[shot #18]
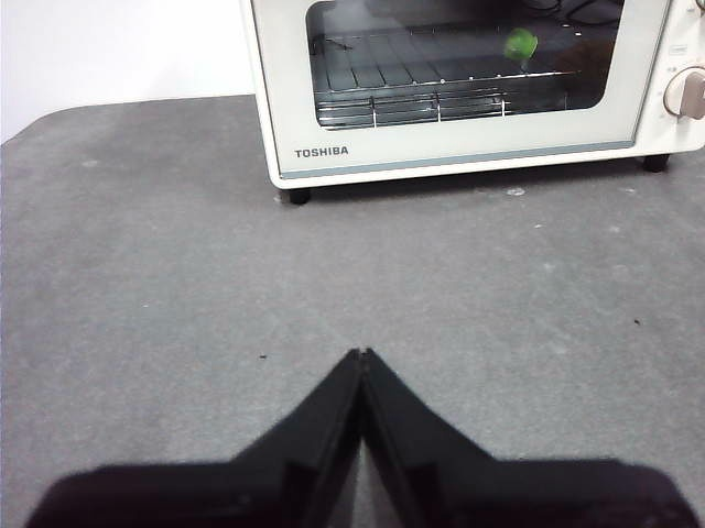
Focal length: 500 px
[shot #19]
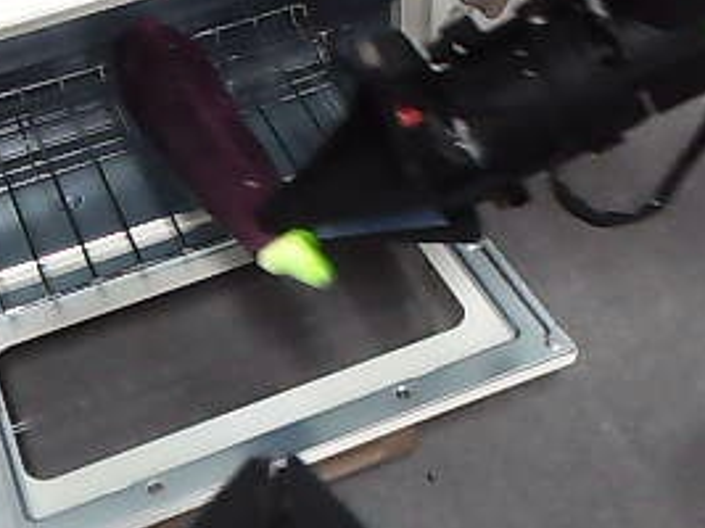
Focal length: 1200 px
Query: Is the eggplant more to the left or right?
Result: left
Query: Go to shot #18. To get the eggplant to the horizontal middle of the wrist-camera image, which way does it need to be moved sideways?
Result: left
